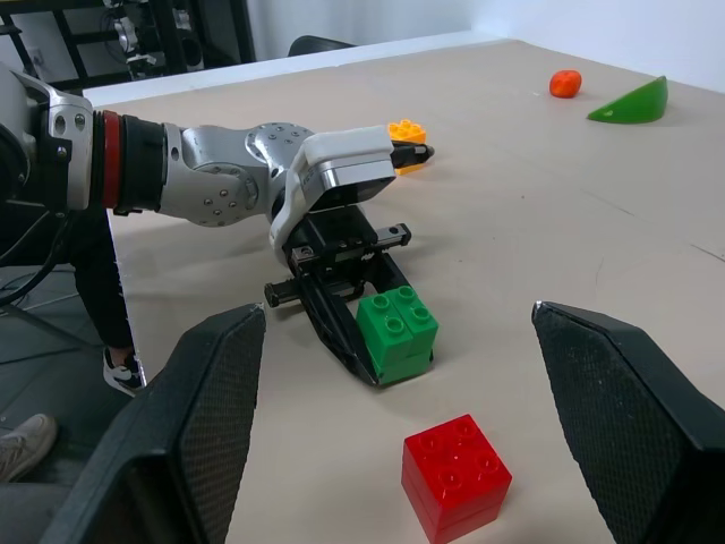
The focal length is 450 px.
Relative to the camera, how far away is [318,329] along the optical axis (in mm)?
262

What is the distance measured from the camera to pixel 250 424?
0.288 ft

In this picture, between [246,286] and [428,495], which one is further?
[246,286]

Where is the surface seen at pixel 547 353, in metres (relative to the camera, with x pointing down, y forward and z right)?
(0.018, 0.098, 0.041)

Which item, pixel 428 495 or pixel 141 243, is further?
pixel 141 243

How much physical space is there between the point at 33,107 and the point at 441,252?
26.5 centimetres

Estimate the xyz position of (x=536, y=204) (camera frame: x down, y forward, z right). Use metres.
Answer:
(-0.057, 0.390, 0.152)

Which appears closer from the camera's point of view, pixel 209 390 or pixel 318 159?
pixel 209 390

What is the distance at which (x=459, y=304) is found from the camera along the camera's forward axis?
0.948ft

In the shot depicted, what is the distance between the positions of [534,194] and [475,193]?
0.171ft

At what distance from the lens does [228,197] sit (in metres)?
0.287

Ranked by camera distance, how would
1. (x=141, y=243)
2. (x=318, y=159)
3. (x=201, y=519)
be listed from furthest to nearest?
1. (x=141, y=243)
2. (x=318, y=159)
3. (x=201, y=519)

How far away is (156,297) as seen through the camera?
0.303 m

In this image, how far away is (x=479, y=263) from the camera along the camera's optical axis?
32.3 centimetres

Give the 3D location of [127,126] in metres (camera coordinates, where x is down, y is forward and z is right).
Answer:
(-0.084, 0.260, -0.136)

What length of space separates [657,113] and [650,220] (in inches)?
10.92

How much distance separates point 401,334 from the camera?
0.728 feet

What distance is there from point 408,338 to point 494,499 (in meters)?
0.079

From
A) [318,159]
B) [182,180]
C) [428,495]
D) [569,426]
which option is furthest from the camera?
[182,180]

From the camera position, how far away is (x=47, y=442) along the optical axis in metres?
0.957

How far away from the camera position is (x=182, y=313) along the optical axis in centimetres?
29.0

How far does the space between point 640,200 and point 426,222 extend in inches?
7.62
